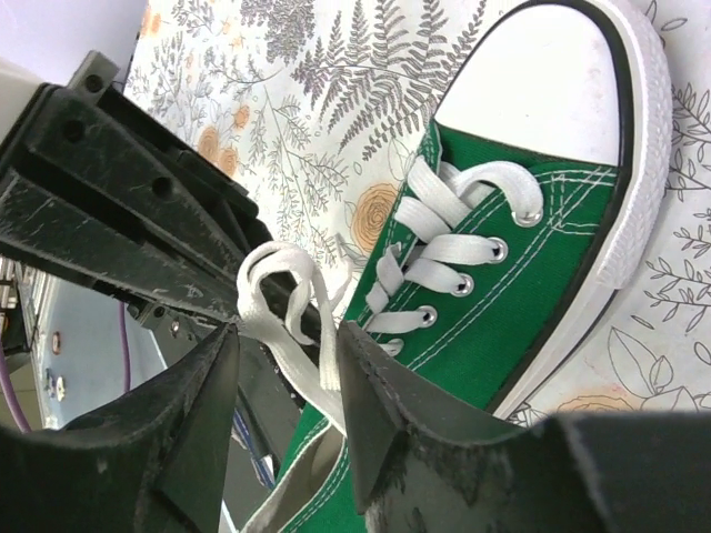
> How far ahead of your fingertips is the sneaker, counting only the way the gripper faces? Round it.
Projected onto the approach axis, the distance from the fingertips to the sneaker comes to 0.03 meters.
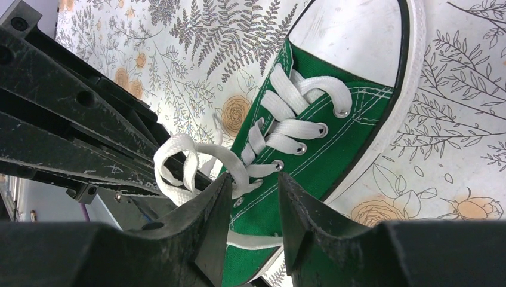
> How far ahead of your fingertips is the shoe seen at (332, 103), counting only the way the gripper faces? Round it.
Projected onto the approach axis, the distance from the fingertips to the shoe comes to 0.03 meters.
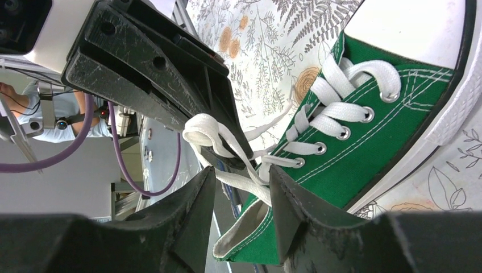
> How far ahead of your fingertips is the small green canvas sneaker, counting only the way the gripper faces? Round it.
Projected onto the approach axis, the distance from the fingertips to the small green canvas sneaker comes to 0.02 meters.
